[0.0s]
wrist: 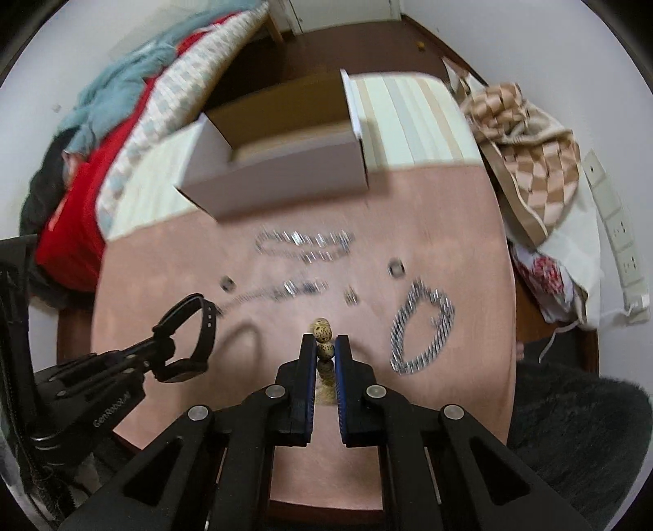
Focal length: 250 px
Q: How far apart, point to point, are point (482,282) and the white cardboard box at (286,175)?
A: 7.9 in
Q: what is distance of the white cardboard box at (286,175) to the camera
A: 8.6 in
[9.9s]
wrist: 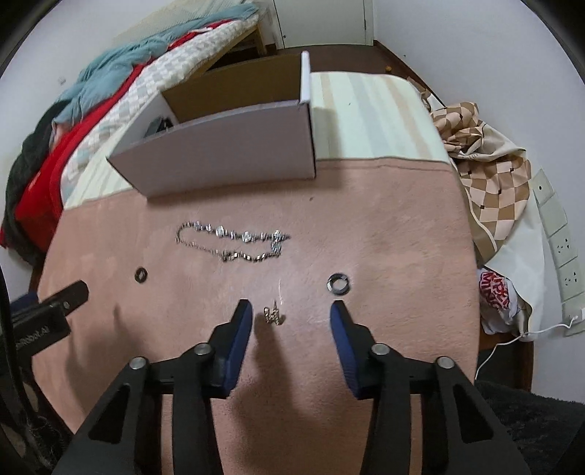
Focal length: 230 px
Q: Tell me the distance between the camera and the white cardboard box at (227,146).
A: 5.7 in
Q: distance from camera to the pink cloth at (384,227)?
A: 5.9 in
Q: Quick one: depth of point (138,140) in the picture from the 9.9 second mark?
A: 6.9 in
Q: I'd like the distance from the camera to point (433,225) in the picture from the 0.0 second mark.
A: 8.3 in
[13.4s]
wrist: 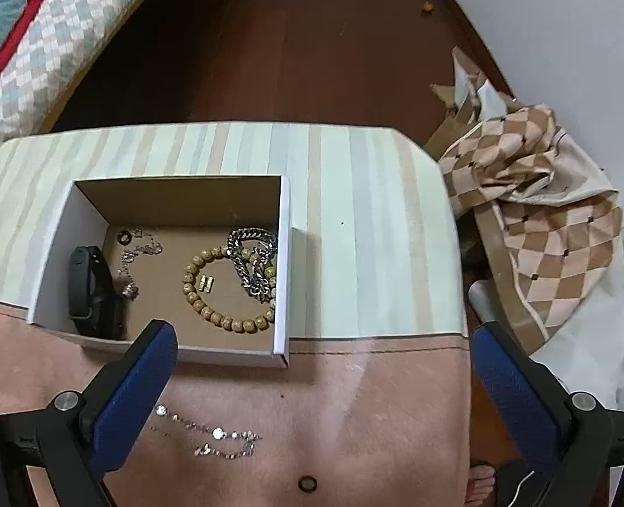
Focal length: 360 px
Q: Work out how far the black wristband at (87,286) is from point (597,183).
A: 29.5 in
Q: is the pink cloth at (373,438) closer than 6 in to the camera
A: no
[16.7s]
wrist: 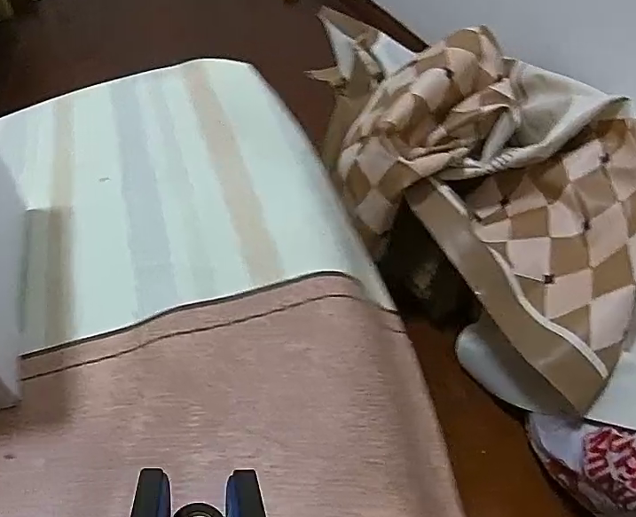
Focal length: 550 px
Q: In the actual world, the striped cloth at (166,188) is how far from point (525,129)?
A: 20.6 in
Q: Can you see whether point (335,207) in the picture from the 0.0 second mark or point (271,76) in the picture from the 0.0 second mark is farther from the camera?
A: point (271,76) in the picture from the 0.0 second mark
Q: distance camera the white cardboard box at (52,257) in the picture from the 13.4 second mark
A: 8.6 in
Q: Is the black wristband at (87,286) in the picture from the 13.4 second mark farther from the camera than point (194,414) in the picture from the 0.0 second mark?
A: yes
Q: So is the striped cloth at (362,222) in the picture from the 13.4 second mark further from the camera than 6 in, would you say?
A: yes
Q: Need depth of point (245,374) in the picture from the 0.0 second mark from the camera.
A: 8.3 in
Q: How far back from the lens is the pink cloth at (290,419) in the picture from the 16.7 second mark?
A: 6.8 in
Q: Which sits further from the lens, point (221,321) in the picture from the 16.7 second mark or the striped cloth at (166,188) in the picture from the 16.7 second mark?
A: the striped cloth at (166,188) in the picture from the 16.7 second mark
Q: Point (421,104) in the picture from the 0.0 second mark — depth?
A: 9.9 in
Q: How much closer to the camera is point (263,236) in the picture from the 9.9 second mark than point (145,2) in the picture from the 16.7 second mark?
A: 58.9 in
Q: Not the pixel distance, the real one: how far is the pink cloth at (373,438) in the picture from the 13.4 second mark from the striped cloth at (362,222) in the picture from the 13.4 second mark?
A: 6.9 in
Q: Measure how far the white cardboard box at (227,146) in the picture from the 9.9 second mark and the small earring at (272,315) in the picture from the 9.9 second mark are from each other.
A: 4.7 in
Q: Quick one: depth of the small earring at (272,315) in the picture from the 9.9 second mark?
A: 5.4 in
